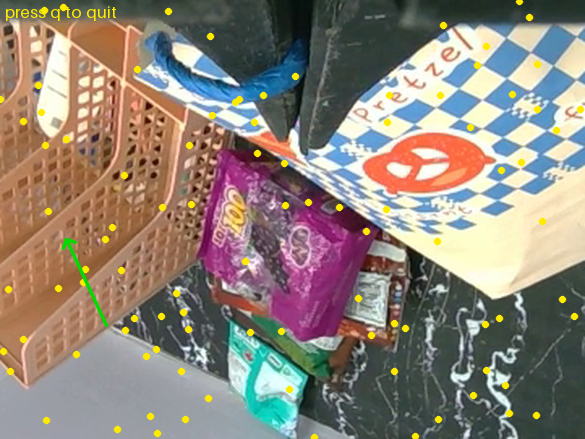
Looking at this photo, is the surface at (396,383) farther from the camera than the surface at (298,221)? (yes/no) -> yes
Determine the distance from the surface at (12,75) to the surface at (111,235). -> Approximately 0.249 m.
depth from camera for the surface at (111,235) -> It's 0.755 m away.
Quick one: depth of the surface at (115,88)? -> Its depth is about 0.727 m.
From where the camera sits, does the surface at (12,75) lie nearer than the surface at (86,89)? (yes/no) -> no
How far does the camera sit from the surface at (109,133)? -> Close to 0.774 m.
